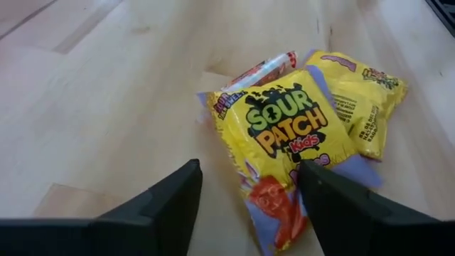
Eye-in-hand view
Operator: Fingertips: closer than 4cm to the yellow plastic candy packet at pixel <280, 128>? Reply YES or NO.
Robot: YES
